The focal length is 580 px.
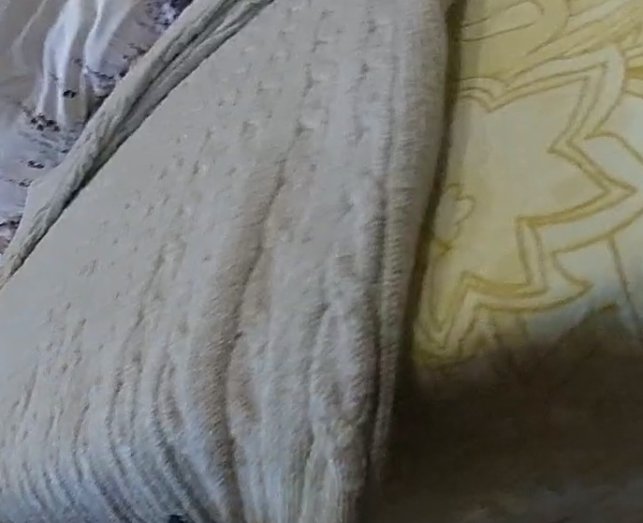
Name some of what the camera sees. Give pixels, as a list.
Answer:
- sweater [214,301]

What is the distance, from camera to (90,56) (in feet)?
1.677

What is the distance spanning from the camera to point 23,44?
1.691 ft

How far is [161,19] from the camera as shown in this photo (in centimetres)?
49.4

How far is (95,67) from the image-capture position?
1.701 ft
